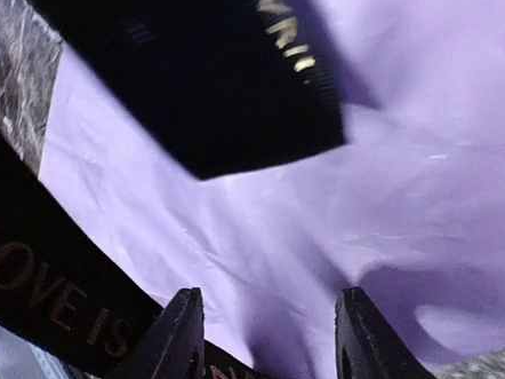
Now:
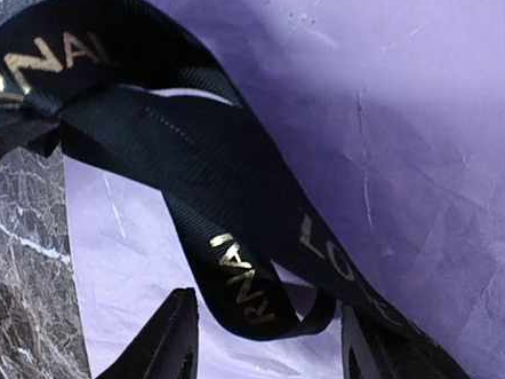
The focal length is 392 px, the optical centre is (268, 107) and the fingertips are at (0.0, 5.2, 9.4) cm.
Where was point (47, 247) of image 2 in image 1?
[53, 29]
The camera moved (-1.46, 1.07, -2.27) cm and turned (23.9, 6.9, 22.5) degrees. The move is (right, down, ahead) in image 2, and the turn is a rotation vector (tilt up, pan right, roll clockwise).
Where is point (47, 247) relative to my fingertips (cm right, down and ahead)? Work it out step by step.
Match in image 1: (53, 29)
Lens distortion: too large to triangulate
Estimated depth ≈ 24.5 cm
Right of the camera ≈ -16.3 cm
Down from the camera ≈ 10.3 cm
From the fingertips = (right, down, depth) - fingertips = (-16.3, 10.3, 24.5) - (0.0, 5.2, 9.4) = (-16.3, 5.1, 15.1) cm
Between the fingers? no
